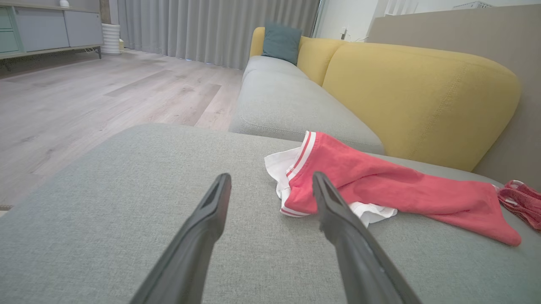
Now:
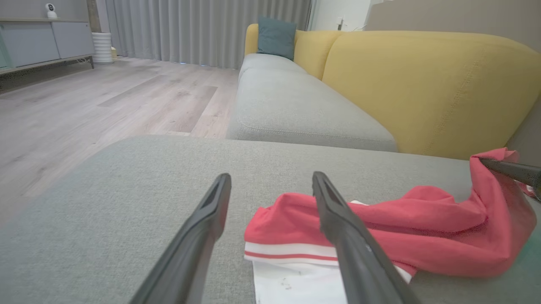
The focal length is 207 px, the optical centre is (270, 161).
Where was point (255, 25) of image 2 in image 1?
[262, 28]
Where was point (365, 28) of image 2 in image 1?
[366, 40]
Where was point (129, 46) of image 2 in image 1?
[137, 39]
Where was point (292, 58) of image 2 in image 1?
[295, 63]
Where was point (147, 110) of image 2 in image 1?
[152, 103]
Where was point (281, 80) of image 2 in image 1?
[283, 83]
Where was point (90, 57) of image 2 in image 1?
[98, 47]
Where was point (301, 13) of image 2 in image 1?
[307, 20]
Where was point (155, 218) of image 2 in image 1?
[171, 186]
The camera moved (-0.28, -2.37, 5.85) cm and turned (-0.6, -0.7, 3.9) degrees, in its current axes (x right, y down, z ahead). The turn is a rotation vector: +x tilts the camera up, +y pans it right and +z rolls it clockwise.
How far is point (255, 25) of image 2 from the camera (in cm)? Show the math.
Same point in image 1: (262, 28)
Lens distortion: small
Corrected for the turn = (262, 28) rotated by (0.6, 0.7, -3.9) degrees = (255, 26)
Shift in y = 26 - 25 = 1 px, too small to triangulate
Depth: about 249.9 cm
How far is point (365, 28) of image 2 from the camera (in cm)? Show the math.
Same point in image 1: (366, 40)
Lens distortion: small
Corrected for the turn = (366, 40) rotated by (0.6, 0.7, -3.9) degrees = (361, 30)
Shift in x = 361 - 365 = -4 px, too small to triangulate
Depth: about 157.7 cm
